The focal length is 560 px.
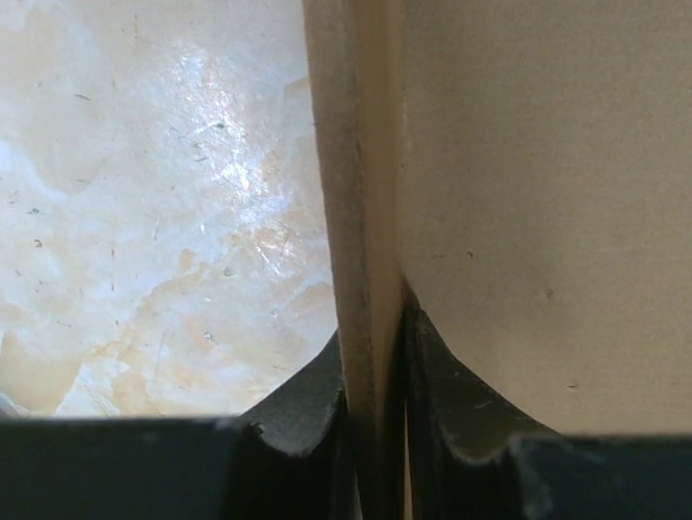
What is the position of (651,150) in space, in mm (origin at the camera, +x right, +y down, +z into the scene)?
(66, -24, 117)

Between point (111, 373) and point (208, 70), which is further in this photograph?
point (111, 373)

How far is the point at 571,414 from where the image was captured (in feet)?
0.526

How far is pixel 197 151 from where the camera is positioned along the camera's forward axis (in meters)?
0.139

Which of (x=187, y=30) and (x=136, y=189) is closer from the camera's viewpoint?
(x=187, y=30)

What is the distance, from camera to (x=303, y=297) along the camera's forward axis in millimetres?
157

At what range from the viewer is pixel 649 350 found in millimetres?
144

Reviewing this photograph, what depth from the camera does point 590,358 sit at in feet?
0.488

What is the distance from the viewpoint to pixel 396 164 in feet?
0.402

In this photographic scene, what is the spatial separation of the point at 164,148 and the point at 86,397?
97 mm

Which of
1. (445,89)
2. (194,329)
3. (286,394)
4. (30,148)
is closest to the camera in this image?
(286,394)

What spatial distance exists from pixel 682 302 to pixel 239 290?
0.117 meters

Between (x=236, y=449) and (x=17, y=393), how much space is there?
0.193 metres

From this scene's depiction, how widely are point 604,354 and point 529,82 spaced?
3.07 inches

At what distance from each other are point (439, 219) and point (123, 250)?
0.285 ft

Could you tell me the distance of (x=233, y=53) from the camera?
0.126m

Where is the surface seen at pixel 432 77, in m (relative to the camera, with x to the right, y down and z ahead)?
(0.018, -0.038, 0.116)

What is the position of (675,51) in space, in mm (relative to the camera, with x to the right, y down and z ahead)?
(66, -42, 106)

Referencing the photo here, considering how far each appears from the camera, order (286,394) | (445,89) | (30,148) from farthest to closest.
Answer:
1. (30,148)
2. (445,89)
3. (286,394)

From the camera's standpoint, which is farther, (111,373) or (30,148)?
(111,373)

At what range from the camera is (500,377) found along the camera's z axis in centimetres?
15.6

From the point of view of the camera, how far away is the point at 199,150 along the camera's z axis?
0.139 m

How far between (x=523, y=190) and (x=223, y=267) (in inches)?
3.22
